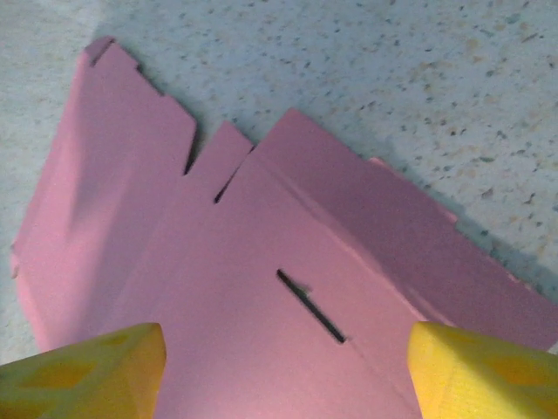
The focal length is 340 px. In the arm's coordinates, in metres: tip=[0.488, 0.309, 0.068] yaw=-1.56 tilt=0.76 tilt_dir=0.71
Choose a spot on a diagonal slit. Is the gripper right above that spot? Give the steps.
Diagonal slit: pixel (309, 305)
Going straight down, the gripper lands at: (353, 308)
Error right in the picture ≈ -0.020 m
Error up in the picture ≈ -0.001 m
Picture right, in the arm's axes = (cos(yaw), sin(yaw)) = (cos(-1.56), sin(-1.56)) = (0.011, -1.000)
Picture up, in the arm's axes = (-sin(yaw), cos(yaw)) = (1.000, 0.011)
Move = error right × picture right + error up × picture up = -0.020 × (0.011, -1.000) + (-0.001) × (1.000, 0.011) = (-0.001, 0.020) m
New position = tip + move = (0.488, 0.309) + (-0.001, 0.020) = (0.487, 0.329) m
Distance to move = √((-0.001)² + 0.020²) = 0.02002 m
Lined up (within 0.02 m)? 0.02002 ≥ 0.02, so no
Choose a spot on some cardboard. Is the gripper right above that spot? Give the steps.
Cardboard: pixel (261, 288)
Going straight down, the gripper lands at: (353, 308)
Error right in the picture ≈ -0.046 m
Error up in the picture ≈ 0.005 m
Picture right, in the arm's axes = (cos(yaw), sin(yaw)) = (cos(-1.56), sin(-1.56)) = (0.011, -1.000)
Picture up, in the arm's axes = (-sin(yaw), cos(yaw)) = (1.000, 0.011)
Move = error right × picture right + error up × picture up = -0.046 × (0.011, -1.000) + 0.005 × (1.000, 0.011) = (0.004, 0.046) m
New position = tip + move = (0.488, 0.309) + (0.004, 0.046) = (0.492, 0.355) m
Distance to move = √(0.004² + 0.046²) = 0.046 m
Lined up (within 0.02 m)? 0.046 ≥ 0.02, so no
